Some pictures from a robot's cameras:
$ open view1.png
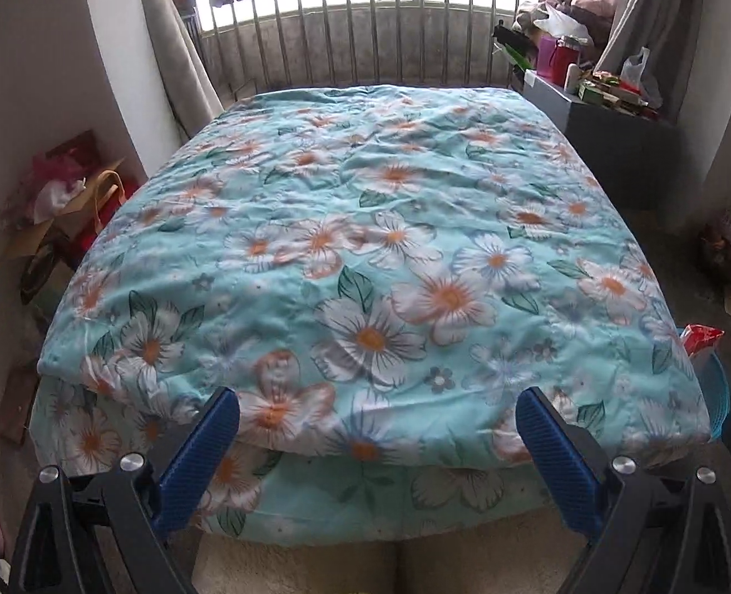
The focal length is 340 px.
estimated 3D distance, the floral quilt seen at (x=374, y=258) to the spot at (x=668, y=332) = 25.2 cm
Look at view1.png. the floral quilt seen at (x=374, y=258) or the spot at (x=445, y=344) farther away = The floral quilt seen at (x=374, y=258)
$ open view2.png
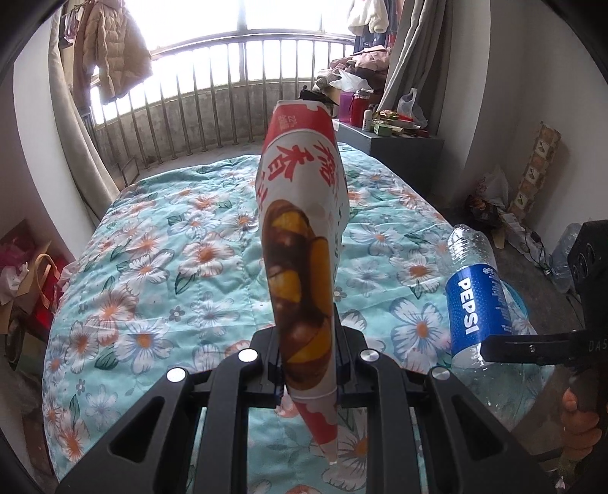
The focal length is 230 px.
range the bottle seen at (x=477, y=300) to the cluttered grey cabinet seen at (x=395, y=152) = 102.9 cm
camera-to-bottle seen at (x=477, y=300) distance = 12.4 cm
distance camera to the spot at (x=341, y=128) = 103.3 cm
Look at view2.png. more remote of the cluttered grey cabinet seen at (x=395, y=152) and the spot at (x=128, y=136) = The spot at (x=128, y=136)
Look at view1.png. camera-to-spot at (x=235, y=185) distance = 33.8 cm
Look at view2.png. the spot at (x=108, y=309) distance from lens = 18.3 cm
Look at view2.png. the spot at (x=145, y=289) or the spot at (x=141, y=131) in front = The spot at (x=145, y=289)
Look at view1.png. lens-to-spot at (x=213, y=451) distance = 8.8 cm
